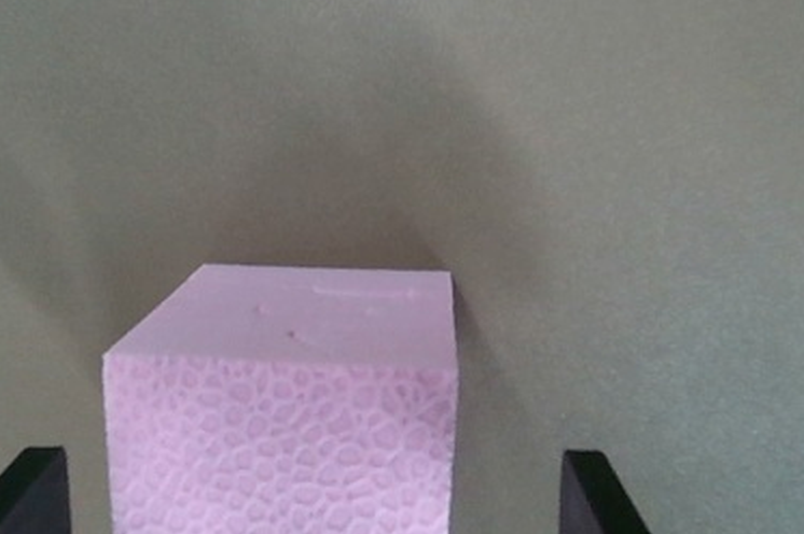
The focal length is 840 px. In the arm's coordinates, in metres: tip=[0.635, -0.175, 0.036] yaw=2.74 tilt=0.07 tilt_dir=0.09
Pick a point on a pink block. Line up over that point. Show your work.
Pink block: at (281, 399)
Spot straight below the gripper: (314, 497)
Offset right in the image ~ -0.003 m
Offset up in the image ~ 0.029 m
Image right, in the arm's axes = (cos(yaw), sin(yaw)) = (cos(2.74), sin(2.74)) = (-0.920, 0.391)
Image up, in the arm's axes = (-sin(yaw), cos(yaw)) = (-0.391, -0.920)
Move = offset right * image right + offset up * image up = -0.003 * (-0.920, 0.391) + 0.029 * (-0.391, -0.920) = (-0.009, -0.028) m
New position = tip + move = (0.635, -0.175) + (-0.009, -0.028) = (0.626, -0.203) m
Length of the move = sqrt((-0.009)**2 + (-0.028)**2) = 0.029 m
Lined up before the move (within 0.02 m)? 0.029 >= 0.02, so no
